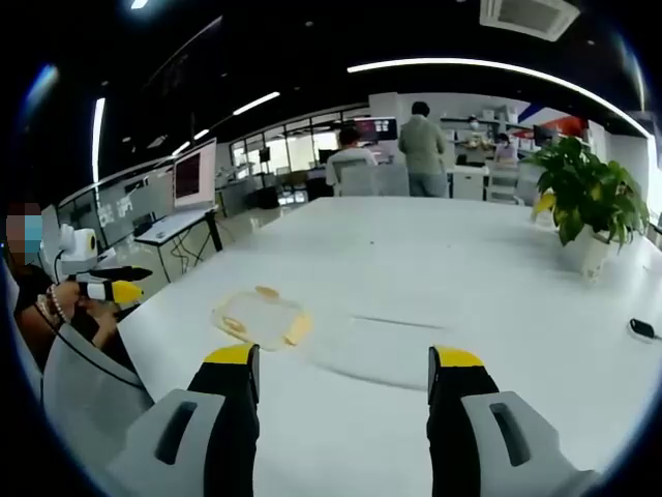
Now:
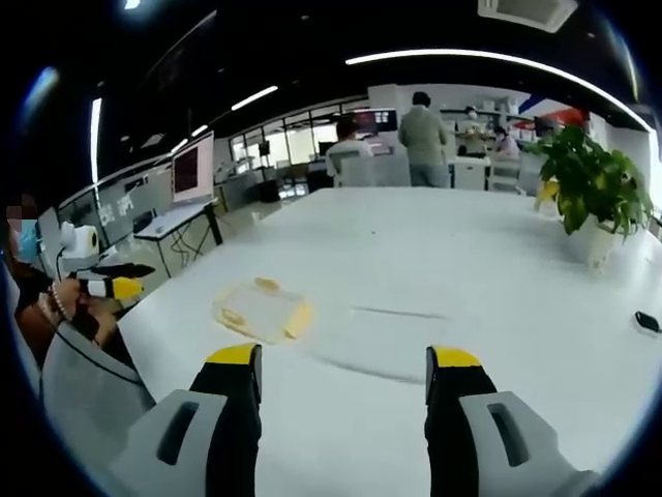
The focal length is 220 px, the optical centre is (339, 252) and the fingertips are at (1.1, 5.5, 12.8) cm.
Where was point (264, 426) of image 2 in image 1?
[261, 427]
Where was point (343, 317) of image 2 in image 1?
[343, 325]
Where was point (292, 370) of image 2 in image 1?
[291, 376]
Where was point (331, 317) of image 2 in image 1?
[330, 325]
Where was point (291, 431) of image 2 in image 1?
[289, 437]
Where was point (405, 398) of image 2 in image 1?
[406, 404]
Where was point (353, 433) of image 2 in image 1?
[352, 438]
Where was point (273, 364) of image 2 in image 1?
[273, 370]
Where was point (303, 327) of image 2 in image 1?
[303, 334]
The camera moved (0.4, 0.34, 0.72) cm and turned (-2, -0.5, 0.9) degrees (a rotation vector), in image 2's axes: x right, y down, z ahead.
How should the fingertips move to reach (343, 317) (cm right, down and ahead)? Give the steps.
Same point in image 1: (343, 325)
Lens distortion: small
Without the rotation = (343, 325) rotated by (2, 0.5, -0.9) degrees = (346, 316)
Shift in x = 346 - 343 = 3 px, too small to triangulate
Depth by eye ≈ 32.3 cm
Right of the camera ≈ 0.6 cm
Down from the camera ≈ 9.9 cm
From the fingertips = (right, down, depth) - fingertips = (0.6, 9.9, 32.3) - (1.1, 5.5, 12.8) = (-0.5, 4.4, 19.5) cm
If I closed now, would that point be between the fingertips? no
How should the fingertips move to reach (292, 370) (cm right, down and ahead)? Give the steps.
Same point in image 1: (291, 376)
Lens distortion: too large to triangulate
Depth by eye ≈ 24.4 cm
Right of the camera ≈ -6.0 cm
Down from the camera ≈ 14.9 cm
From the fingertips = (right, down, depth) - fingertips = (-6.0, 14.9, 24.4) - (1.1, 5.5, 12.8) = (-7.1, 9.4, 11.6) cm
If I closed now, would that point be between the fingertips? no
